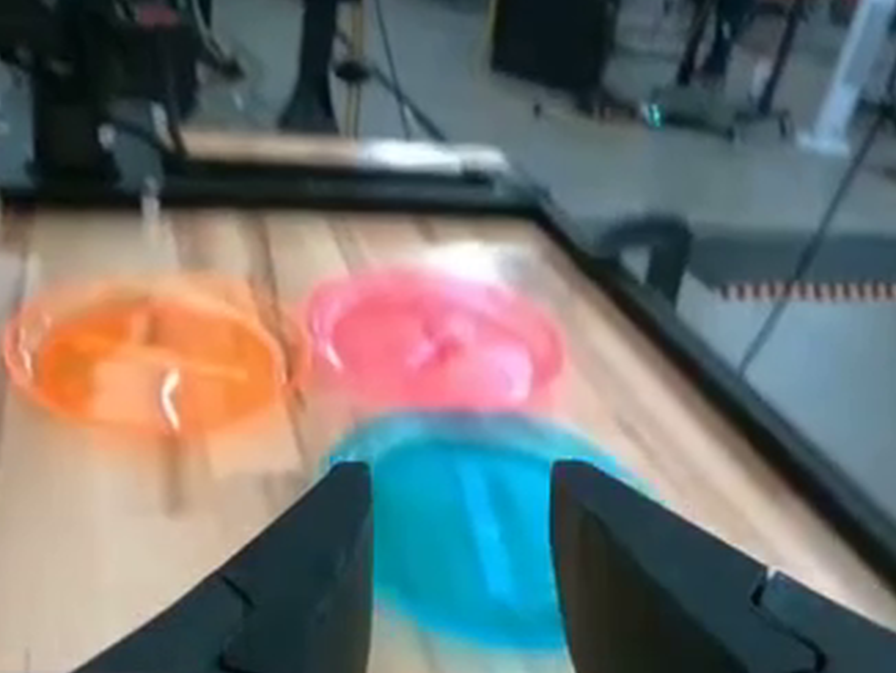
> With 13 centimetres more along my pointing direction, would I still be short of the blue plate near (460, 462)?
yes
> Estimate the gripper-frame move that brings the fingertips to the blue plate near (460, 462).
right: 2.3 centimetres, down: 15.7 centimetres and forward: 29.7 centimetres
